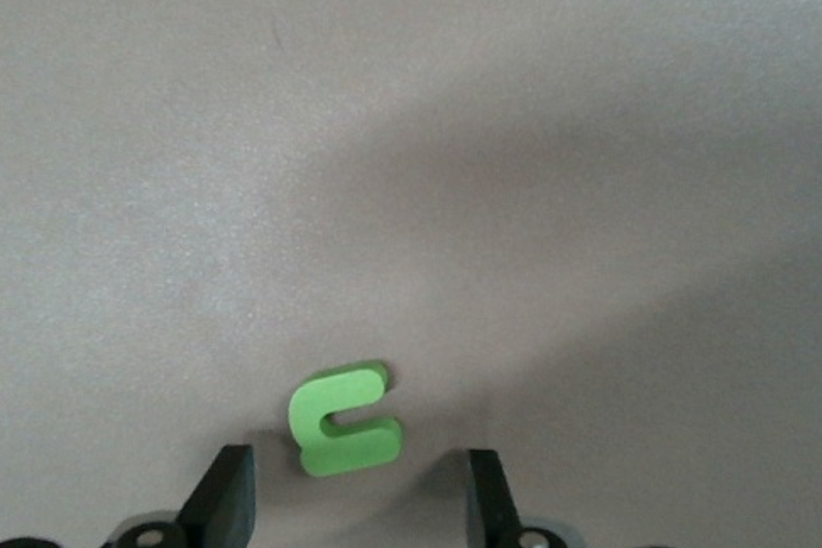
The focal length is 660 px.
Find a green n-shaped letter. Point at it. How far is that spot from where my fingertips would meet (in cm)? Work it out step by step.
Where the fingertips would meet: pixel (358, 500), depth ≈ 16.4 cm
Green n-shaped letter: pixel (332, 449), depth ≈ 15.3 cm
Forward = object depth - fingertip depth = 15.3 - 16.4 = -1.1 cm
Right of the fingertips ≈ -0.5 cm
Down from the fingertips ≈ -1.6 cm
Total distance = √(forward² + right² + down²) = √((-1.1)² + (-0.5)² + (-1.6)²) = 2.0 cm
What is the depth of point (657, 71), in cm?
14.8
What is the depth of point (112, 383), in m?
0.162
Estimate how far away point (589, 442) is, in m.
0.156
